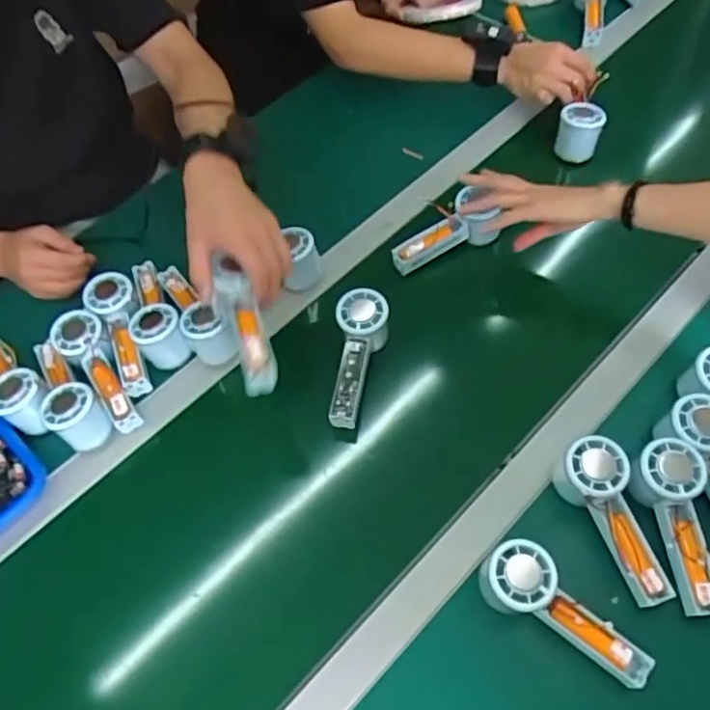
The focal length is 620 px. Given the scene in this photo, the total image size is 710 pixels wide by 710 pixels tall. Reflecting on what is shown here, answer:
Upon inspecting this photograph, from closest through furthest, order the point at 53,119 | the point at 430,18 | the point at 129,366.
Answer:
the point at 129,366 < the point at 53,119 < the point at 430,18

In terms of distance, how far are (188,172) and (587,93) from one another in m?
0.577

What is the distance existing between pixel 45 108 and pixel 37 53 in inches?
3.24

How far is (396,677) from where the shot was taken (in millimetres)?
545

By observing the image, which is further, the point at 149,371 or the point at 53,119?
the point at 53,119

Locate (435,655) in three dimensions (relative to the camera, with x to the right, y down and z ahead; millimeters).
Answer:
(72, 268, 555)

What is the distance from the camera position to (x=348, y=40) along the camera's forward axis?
2.865ft

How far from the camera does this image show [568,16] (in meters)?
1.081

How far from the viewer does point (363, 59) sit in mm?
892

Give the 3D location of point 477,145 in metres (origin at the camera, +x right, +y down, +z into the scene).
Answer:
(0.175, -0.302, 0.895)

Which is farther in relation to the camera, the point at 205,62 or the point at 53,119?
the point at 53,119

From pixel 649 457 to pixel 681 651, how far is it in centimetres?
16.7

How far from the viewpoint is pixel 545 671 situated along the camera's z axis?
0.547 m

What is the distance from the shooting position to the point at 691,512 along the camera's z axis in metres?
0.562

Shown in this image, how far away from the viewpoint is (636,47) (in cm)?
105.2

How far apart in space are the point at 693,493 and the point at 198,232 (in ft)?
1.693

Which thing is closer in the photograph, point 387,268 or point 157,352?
point 157,352

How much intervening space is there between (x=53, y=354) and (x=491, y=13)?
35.14 inches

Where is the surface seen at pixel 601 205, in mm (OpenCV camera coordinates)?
(267, -161, 674)

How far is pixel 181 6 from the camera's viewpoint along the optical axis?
1334 millimetres

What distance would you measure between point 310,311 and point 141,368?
0.208 m

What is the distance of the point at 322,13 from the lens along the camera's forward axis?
86.0 centimetres

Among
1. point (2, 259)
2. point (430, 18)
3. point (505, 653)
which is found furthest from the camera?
point (430, 18)
